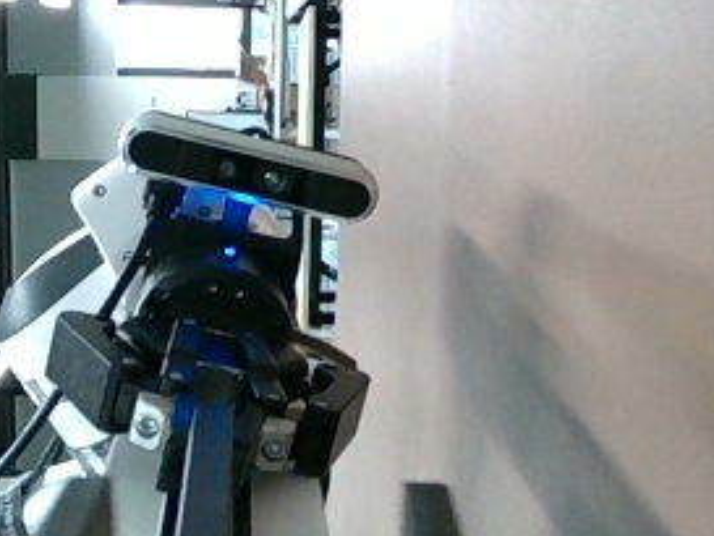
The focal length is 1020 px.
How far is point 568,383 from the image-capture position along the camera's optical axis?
0.44 metres

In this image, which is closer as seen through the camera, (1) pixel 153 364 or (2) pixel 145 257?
(1) pixel 153 364

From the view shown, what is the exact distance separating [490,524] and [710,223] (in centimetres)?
31.3

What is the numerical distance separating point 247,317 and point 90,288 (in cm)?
12.9

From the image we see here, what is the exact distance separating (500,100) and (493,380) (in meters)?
0.15

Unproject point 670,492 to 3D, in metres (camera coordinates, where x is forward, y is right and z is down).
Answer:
(0.335, 0.100, 0.071)

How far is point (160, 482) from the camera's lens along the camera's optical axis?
30.1 cm

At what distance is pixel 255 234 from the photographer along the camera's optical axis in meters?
0.40

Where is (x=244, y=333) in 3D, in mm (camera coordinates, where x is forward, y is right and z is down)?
(374, -41, 23)

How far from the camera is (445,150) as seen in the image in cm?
70.2

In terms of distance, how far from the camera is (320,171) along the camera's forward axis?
39.3cm

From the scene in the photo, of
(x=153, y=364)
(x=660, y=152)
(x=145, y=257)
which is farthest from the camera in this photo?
(x=145, y=257)

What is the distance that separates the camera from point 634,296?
0.36 m

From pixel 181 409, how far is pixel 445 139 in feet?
1.37

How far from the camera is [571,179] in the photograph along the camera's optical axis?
432 mm

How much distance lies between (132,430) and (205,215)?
0.315ft

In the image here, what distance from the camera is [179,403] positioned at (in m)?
0.33

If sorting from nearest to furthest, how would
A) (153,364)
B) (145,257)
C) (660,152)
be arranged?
(660,152) → (153,364) → (145,257)

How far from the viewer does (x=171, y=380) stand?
339 millimetres

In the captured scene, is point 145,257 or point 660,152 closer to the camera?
point 660,152

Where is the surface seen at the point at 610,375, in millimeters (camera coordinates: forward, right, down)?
(390, 95, 40)

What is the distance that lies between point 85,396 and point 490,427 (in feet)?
0.88
